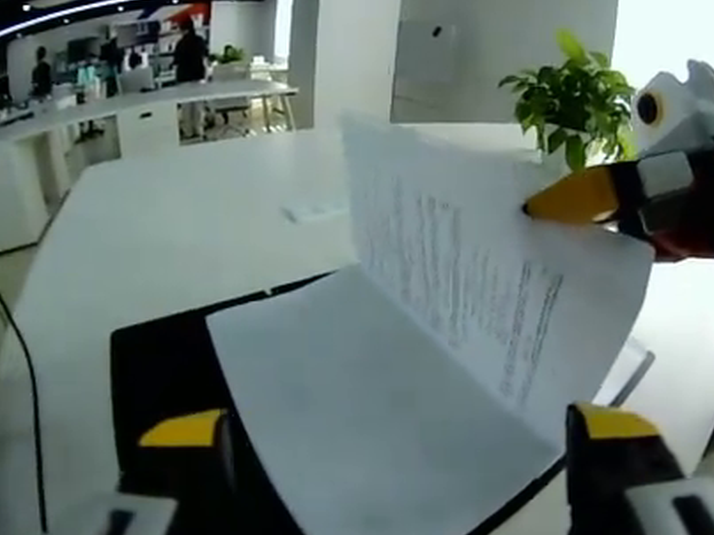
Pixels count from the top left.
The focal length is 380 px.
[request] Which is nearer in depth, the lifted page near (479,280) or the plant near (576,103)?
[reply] The lifted page.
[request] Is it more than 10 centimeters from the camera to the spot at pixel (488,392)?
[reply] Yes.
